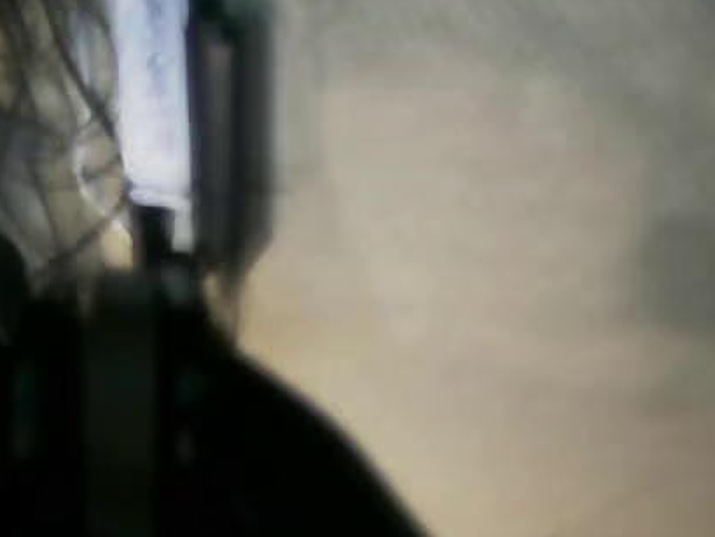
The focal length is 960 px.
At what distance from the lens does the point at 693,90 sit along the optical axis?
14.7cm

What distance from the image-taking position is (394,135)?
0.156 metres

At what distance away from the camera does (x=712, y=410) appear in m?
0.165

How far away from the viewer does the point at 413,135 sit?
15.5 cm

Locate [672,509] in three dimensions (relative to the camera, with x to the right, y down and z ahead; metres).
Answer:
(0.051, 0.041, 0.174)

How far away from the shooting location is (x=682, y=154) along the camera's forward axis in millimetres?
150

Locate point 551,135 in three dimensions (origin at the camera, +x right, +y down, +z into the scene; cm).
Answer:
(2.6, -1.8, 15.2)

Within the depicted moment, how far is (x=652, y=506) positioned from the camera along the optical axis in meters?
0.174

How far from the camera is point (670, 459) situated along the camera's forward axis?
0.558 ft

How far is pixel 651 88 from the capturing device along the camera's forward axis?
14.7 cm

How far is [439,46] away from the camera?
14.9 cm
